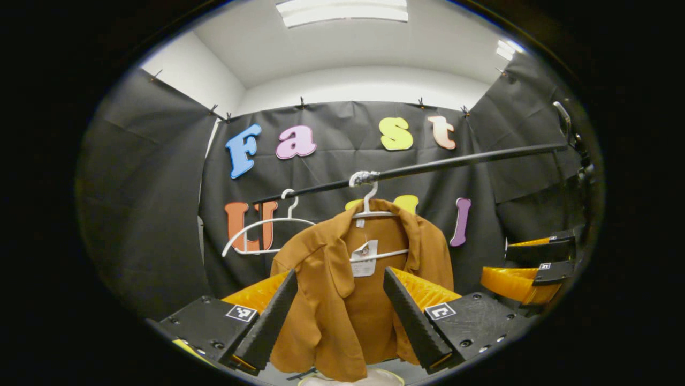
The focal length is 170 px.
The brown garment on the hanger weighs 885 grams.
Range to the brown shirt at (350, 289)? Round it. 26 centimetres.
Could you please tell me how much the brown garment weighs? The brown garment weighs 885 grams.
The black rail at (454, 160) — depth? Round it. 22 centimetres.
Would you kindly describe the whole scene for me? A brown collared garment hangs on a white hanger from a dark rail, with an empty white hanger beside it. Behind them, colourful letters are fixed to a black fabric backdrop beneath a white ceiling with a light. Black and orange gripper fingers reach in from the lower part of the view.
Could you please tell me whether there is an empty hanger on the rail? Yes, there is.
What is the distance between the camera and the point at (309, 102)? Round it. 90 centimetres.
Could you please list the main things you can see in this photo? I can see a brown garment, white hangers, a black rail, colourful letters, dark curtains, a ceiling light and black and orange gripper fingers.
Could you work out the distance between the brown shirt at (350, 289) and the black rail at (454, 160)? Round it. 30 centimetres.
